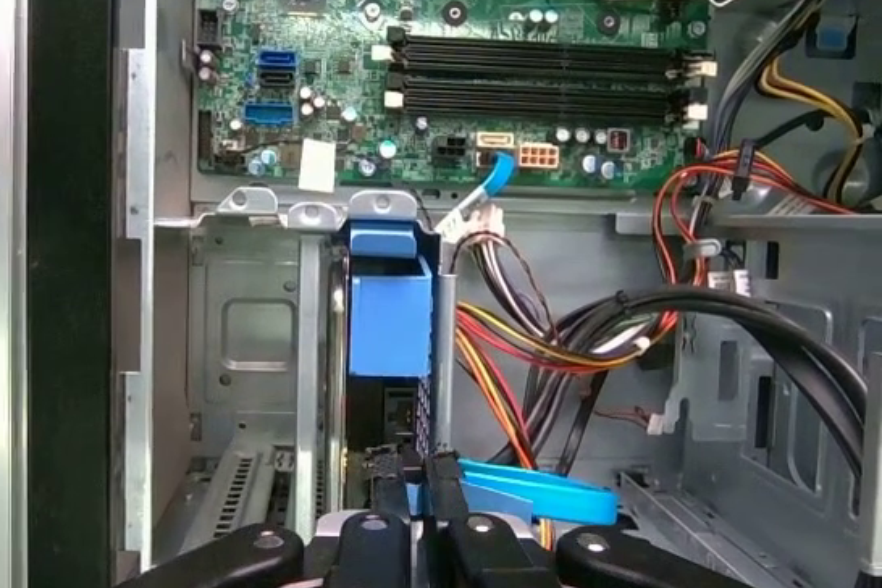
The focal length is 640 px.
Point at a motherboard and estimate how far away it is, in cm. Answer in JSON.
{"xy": [406, 23], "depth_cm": 30.2}
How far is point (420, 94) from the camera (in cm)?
29.8
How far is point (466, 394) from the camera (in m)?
0.32
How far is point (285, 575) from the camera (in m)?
0.10
